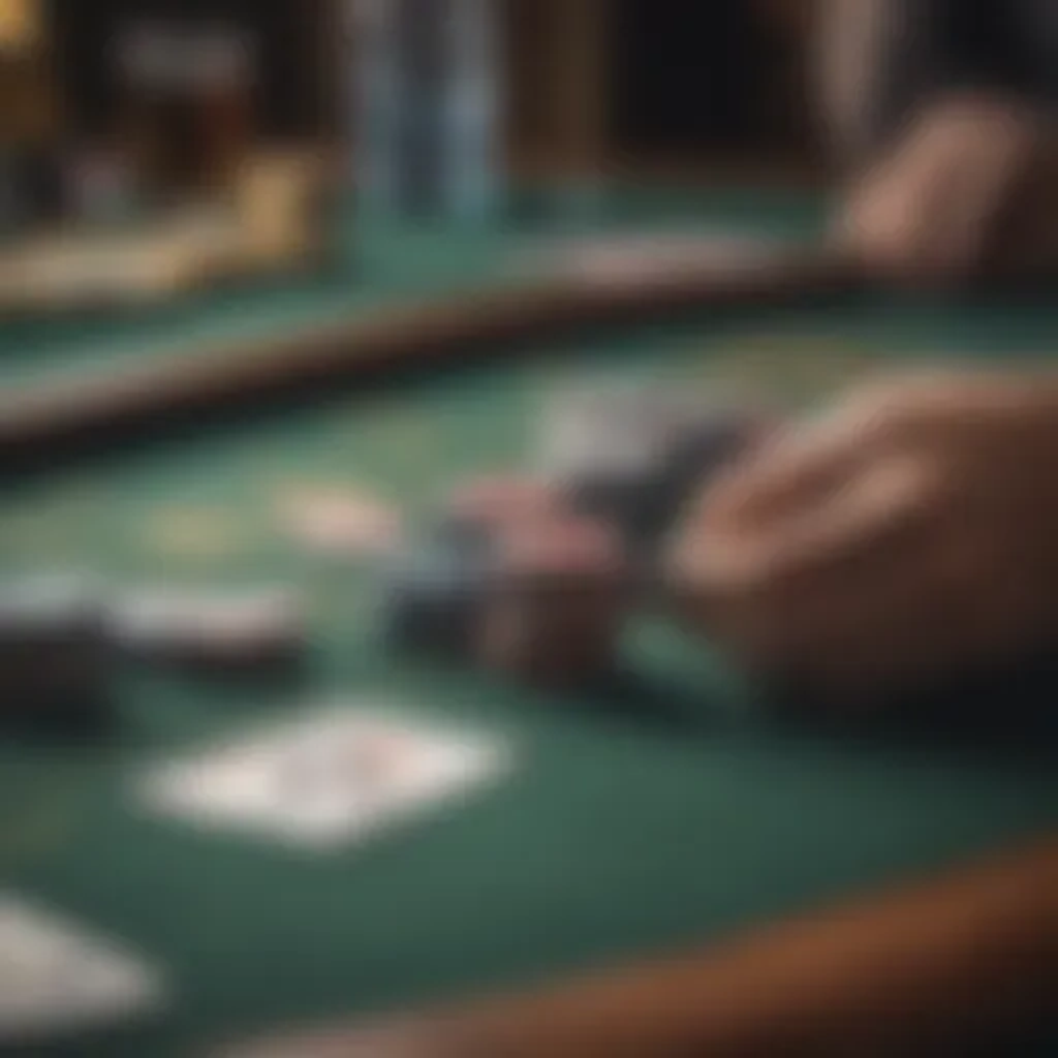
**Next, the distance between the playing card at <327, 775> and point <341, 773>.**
4 millimetres

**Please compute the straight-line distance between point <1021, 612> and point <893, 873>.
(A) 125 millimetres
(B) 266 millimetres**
(A)

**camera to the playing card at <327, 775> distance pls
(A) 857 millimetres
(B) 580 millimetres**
(A)

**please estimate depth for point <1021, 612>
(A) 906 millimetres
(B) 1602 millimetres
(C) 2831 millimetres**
(A)

